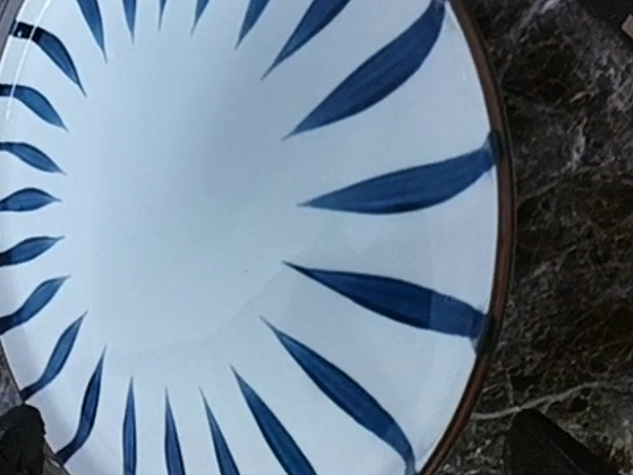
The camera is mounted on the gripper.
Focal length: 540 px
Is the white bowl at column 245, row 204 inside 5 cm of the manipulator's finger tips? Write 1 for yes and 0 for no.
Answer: 0
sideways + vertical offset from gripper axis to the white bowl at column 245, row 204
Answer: 0.8 cm to the left, 2.0 cm up
